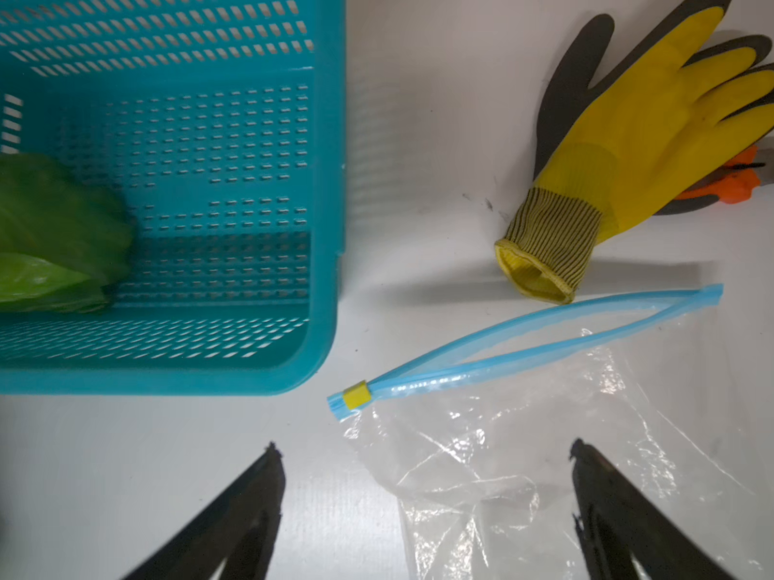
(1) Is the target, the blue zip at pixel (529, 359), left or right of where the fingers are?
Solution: right
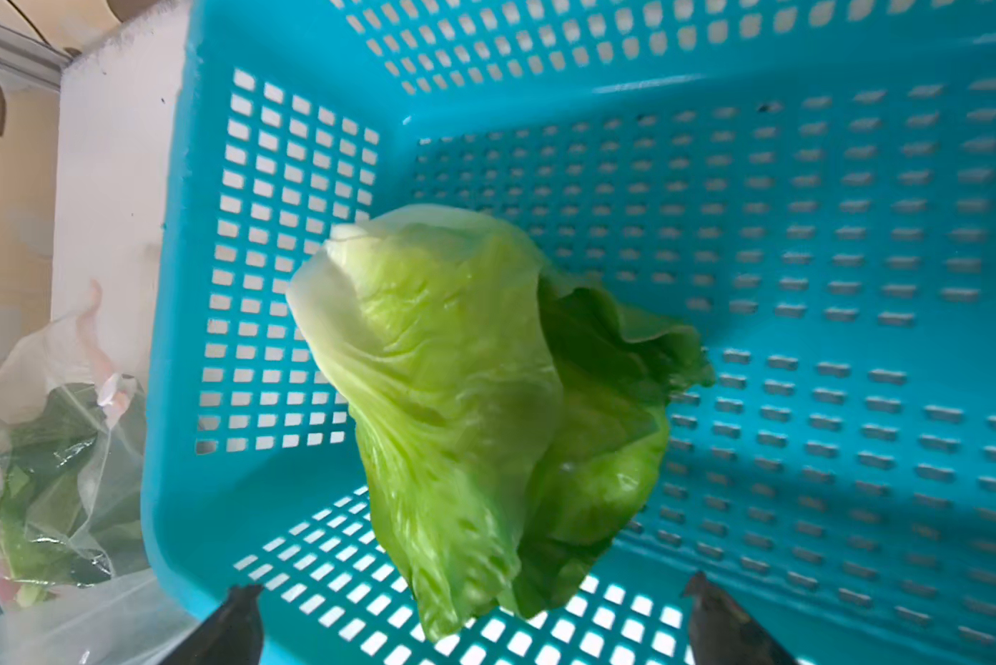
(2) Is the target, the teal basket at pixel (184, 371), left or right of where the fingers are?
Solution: left
